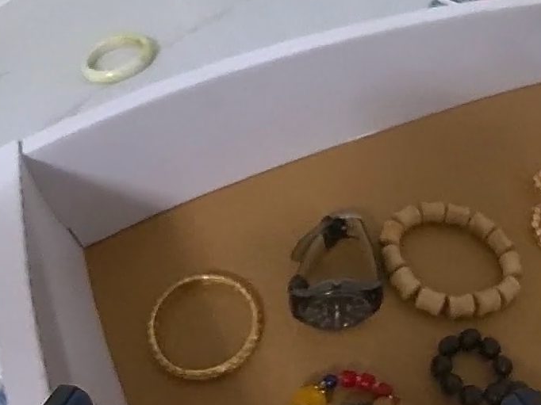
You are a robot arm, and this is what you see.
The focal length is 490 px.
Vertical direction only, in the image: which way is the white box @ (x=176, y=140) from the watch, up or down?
up

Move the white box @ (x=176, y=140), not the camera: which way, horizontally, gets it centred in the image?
right

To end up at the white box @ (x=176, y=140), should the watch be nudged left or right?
left

